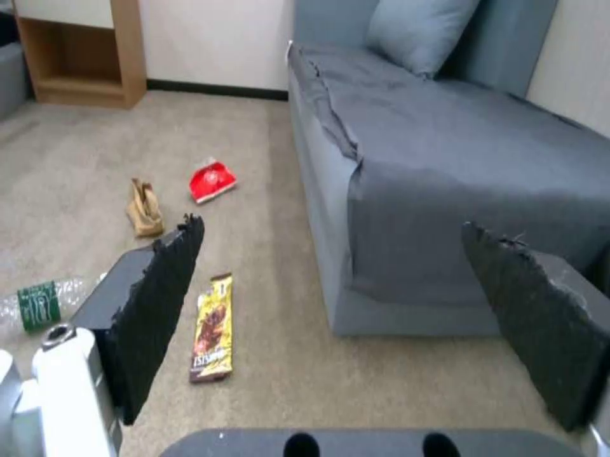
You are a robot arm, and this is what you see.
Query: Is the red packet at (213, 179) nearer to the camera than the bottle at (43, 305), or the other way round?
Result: The bottle
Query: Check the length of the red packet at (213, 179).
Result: 14.4 cm
